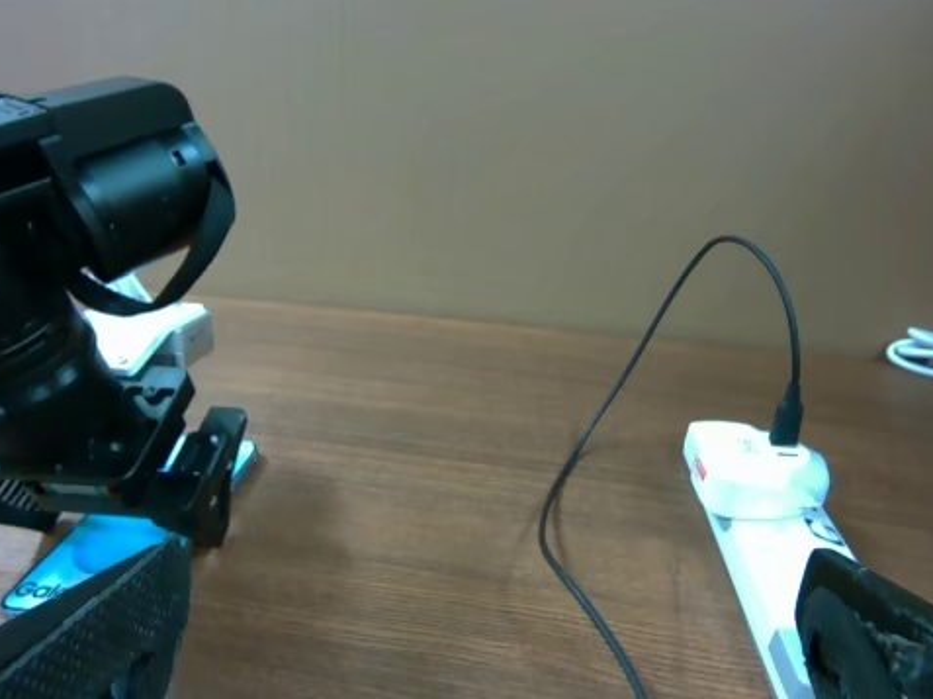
(1) After mirroring the image left-to-right, would the socket @ (x=765, y=508) sit to the right or left of the phone @ (x=90, y=555)?
Solution: Left.
(2) Suppose two grippers wait at opposite side edges of the image. Which one, left or right, has the shorter reach to the phone @ (x=90, y=555)?
Solution: Left.
(3) Would the socket @ (x=765, y=508) be cut away before the middle if you cropped the photo bit by bit from its right side?
Solution: Yes.
